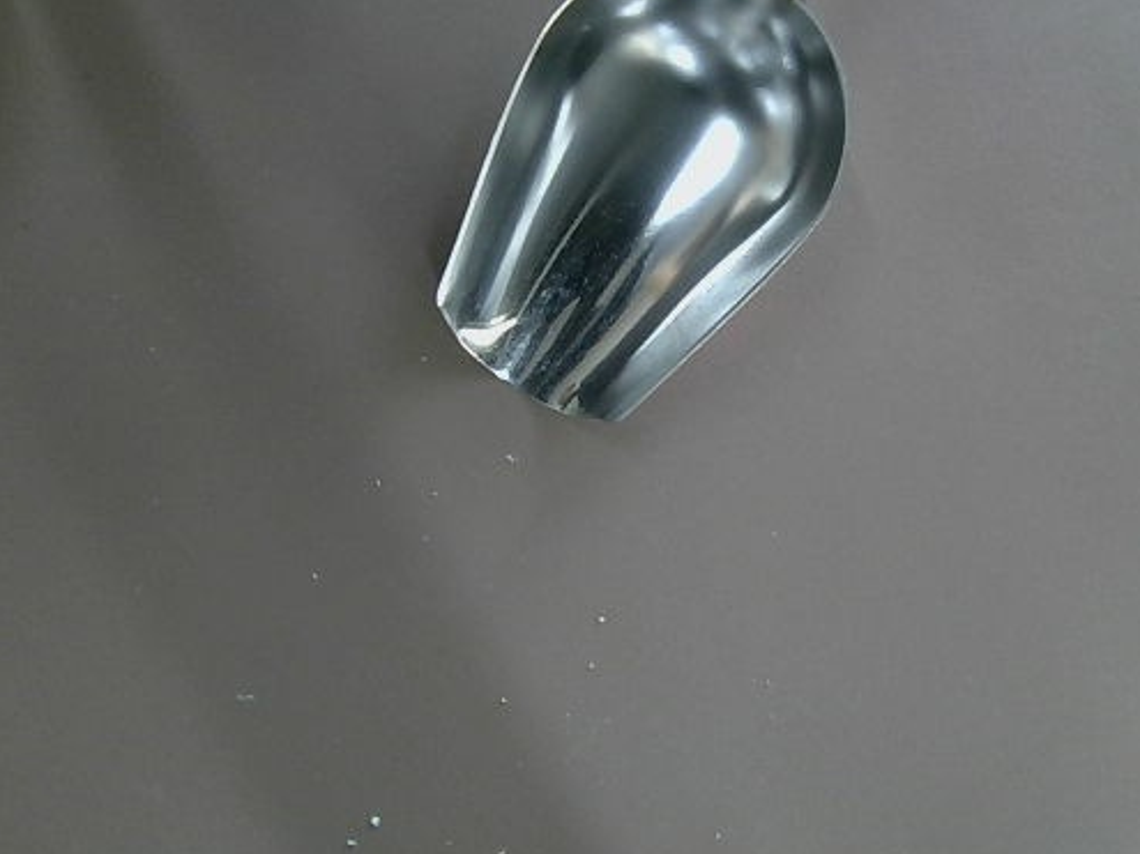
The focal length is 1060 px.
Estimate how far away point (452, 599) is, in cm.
35.4
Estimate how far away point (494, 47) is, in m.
0.342
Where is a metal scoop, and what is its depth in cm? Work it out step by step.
Position in the image: (664, 159)
Endpoints: (541, 32), (842, 152)
Apparent size = √((842 − 541)² + (152 − 32)²) = 324 px
Actual size ≈ 9.3 cm
Depth = focal length × actual size / apparent size = 1060 × 9.3 / 324 = 30.4 cm
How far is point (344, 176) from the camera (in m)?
0.342
